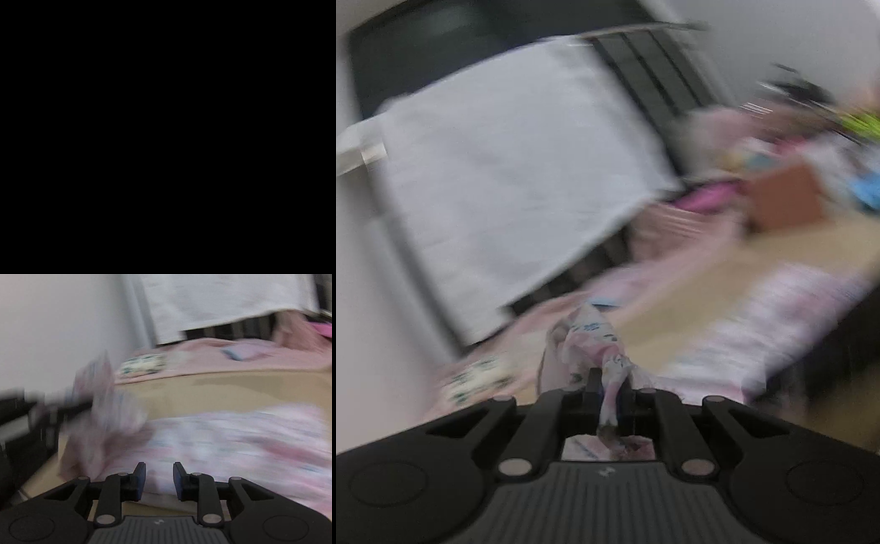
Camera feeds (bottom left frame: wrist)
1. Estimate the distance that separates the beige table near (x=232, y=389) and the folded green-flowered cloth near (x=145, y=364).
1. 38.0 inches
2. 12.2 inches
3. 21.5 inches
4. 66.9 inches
2. 12.2 inches
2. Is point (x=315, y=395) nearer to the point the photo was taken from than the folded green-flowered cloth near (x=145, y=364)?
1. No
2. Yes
2. Yes
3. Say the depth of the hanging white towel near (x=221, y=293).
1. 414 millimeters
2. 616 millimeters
2. 616 millimeters
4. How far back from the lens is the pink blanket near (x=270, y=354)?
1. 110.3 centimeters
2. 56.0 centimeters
2. 56.0 centimeters
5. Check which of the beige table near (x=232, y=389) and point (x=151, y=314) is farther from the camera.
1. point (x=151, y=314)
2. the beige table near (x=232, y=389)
1. point (x=151, y=314)
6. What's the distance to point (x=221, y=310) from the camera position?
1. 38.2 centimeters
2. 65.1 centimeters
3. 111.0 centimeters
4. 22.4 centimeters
2. 65.1 centimeters
